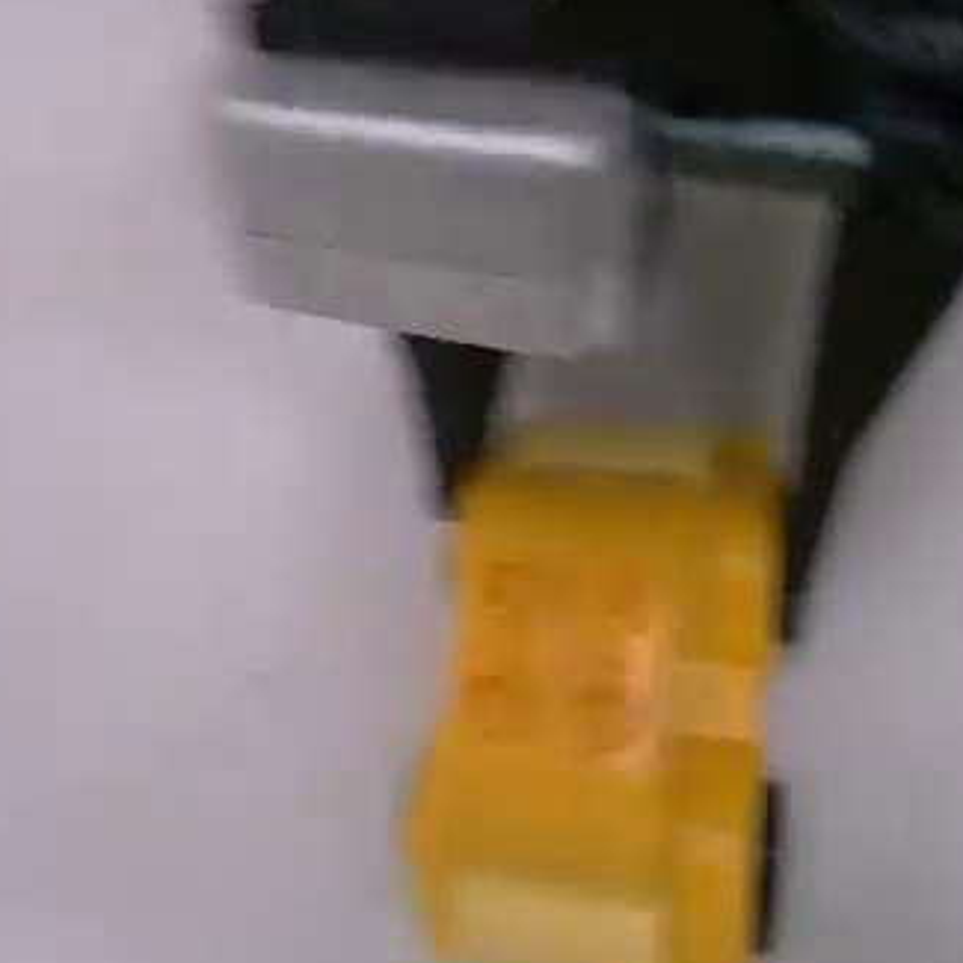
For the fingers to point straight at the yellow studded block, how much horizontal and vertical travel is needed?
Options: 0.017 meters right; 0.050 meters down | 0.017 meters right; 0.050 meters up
0.017 meters right; 0.050 meters down
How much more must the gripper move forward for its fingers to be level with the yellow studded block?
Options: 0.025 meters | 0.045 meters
0.045 meters
